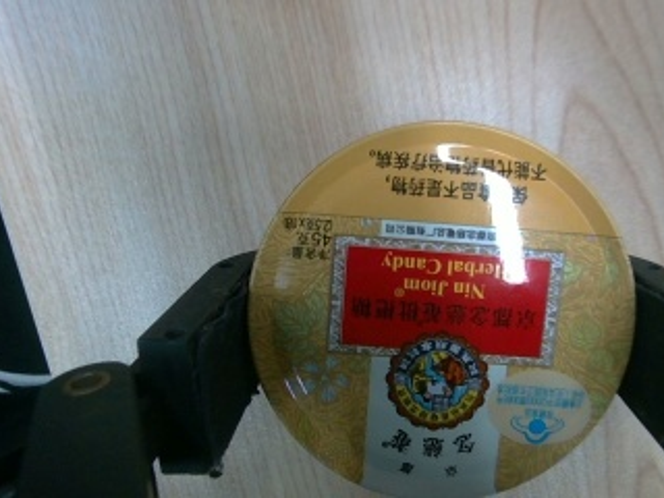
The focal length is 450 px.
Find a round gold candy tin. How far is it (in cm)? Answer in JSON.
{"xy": [443, 297], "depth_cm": 7.0}
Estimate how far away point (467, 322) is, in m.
0.071
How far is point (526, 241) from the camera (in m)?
0.070
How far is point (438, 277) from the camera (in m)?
0.070
